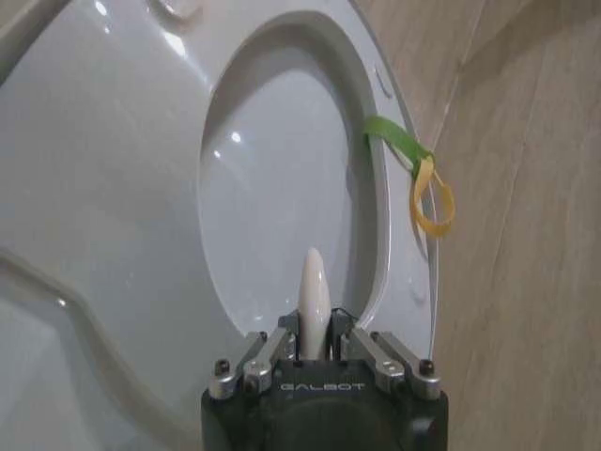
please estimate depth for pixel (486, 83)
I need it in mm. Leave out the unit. 907
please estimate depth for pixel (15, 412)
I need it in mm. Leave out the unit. 182
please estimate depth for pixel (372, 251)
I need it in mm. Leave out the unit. 344
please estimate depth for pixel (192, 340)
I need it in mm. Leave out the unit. 210
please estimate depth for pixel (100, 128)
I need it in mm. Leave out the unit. 183
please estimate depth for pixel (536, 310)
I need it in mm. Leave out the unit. 554
